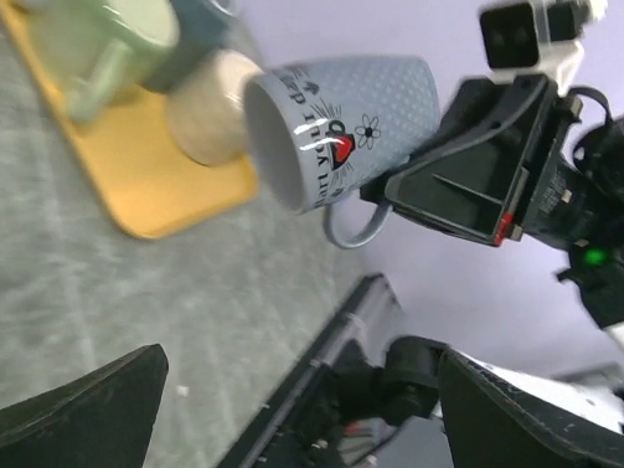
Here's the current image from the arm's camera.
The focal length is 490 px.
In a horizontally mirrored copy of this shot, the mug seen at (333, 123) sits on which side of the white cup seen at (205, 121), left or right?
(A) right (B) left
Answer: (B)
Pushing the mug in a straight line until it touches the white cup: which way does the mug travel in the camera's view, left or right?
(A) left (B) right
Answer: (A)
